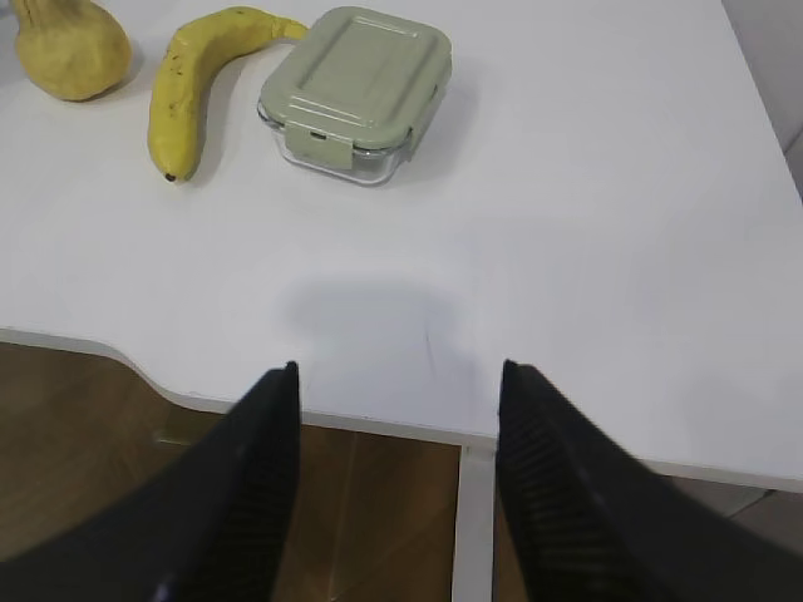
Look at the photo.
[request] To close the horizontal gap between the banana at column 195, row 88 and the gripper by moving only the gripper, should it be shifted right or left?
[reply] left
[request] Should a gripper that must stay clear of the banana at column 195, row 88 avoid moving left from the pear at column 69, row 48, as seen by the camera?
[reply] no
